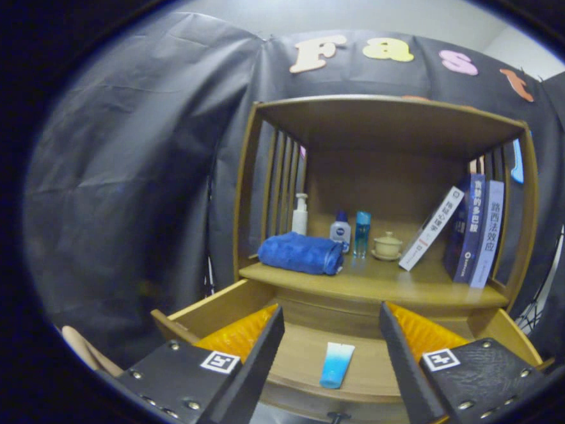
Q1. Length of the straight line joining the cabinet at (384, 126) and the spot at (435, 172)? (in centimeters) A rough figure will do. Format: JSON
A1. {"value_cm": 29}

Q2. Depth check: is the pulled-out drawer at (221, 305) in front of the cabinet at (384, 126) from the camera's point of view? Format: JSON
A2. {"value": true}

Q3. depth of the spot at (288, 182)
(in centimeters) A rough figure will do. Format: JSON
A3. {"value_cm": 60}

